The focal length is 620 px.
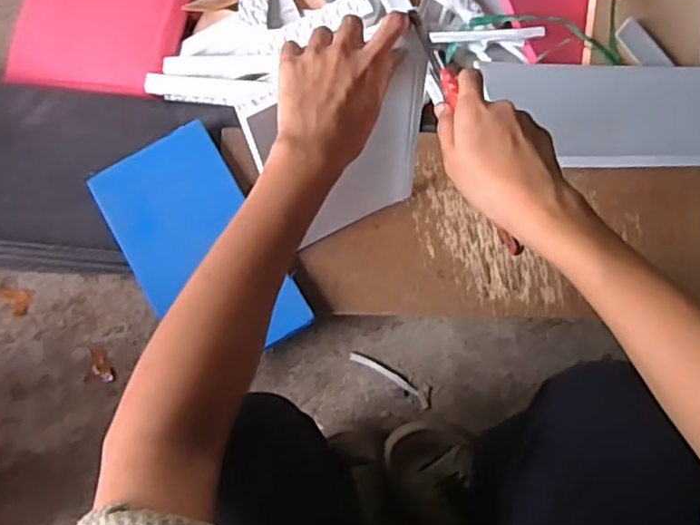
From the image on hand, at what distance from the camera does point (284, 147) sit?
0.409 m

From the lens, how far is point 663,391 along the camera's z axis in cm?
34.5

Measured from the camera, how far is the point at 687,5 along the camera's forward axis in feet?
2.652

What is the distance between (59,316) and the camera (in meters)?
0.778

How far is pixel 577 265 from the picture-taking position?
1.191ft

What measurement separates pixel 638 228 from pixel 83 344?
0.694m

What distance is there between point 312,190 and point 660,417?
0.255m

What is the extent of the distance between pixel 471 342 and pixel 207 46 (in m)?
0.503

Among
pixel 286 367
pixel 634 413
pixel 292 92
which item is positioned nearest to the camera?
pixel 634 413

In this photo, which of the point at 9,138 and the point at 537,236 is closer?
the point at 537,236

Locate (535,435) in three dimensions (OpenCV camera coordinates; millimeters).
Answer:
(127, 118, 408)

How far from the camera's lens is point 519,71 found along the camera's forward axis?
0.768m

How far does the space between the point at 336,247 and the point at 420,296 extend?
0.113 metres

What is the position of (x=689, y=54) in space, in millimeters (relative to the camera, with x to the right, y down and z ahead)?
(448, -271, 820)

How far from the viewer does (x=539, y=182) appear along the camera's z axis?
0.380 m

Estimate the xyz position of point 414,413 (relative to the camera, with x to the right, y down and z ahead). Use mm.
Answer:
(81, 188, 745)

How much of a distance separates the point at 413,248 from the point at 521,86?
0.822 feet

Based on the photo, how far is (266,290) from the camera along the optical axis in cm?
36.8

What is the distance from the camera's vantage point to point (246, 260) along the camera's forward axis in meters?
0.356

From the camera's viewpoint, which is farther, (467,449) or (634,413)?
(467,449)

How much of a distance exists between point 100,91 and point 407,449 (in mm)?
577

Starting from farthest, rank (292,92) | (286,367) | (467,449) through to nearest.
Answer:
(286,367) > (467,449) > (292,92)

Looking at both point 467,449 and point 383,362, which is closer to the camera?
point 467,449
